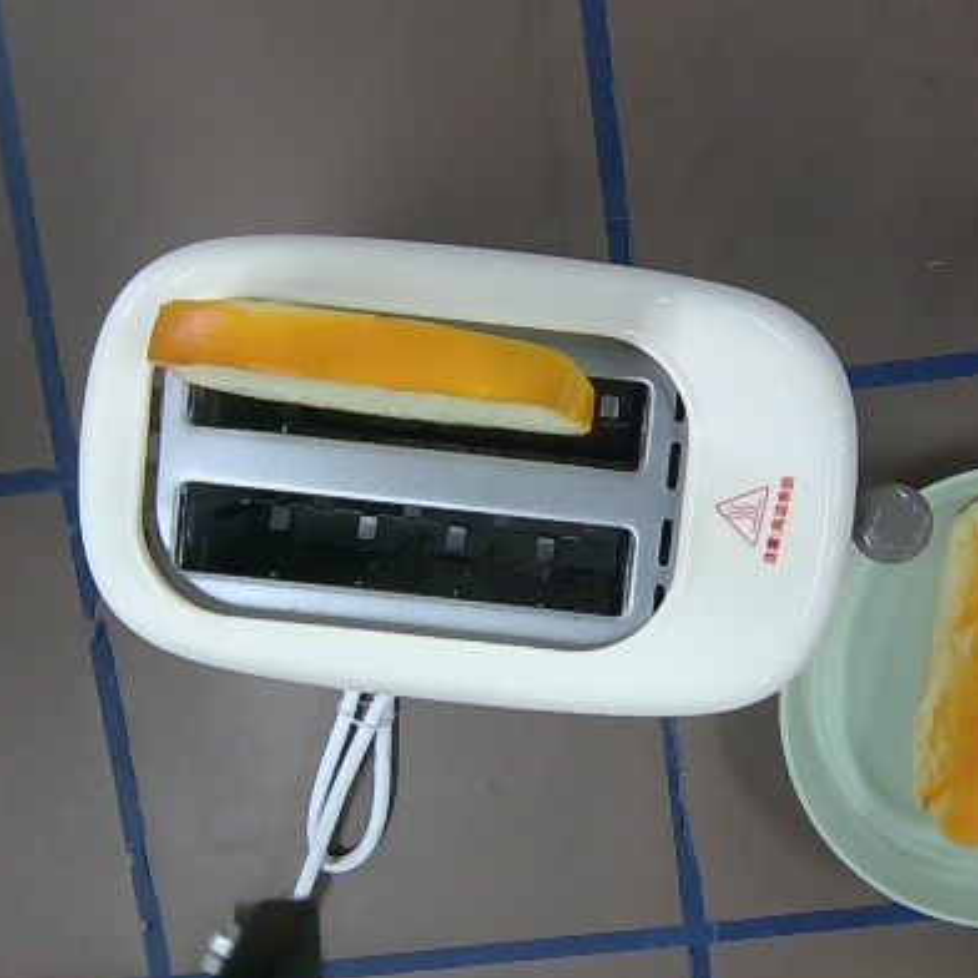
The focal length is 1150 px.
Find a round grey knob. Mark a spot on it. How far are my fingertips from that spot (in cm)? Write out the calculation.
Where the fingertips would meet: at (666, 922), depth ≈ 16.0 cm
Round grey knob: at (891, 522), depth ≈ 34.5 cm
Forward = object depth − fingertip depth = 34.5 − 16.0 = 18.5 cm
Right of the fingertips ≈ 8.0 cm
Down from the fingertips ≈ -5.0 cm
Straight-line distance = √(forward² + right² + down²) = √(18.5² + 8.0² + (-5.0)²) = 20.8 cm
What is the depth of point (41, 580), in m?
0.50
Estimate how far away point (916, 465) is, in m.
0.49
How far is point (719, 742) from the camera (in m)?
0.51
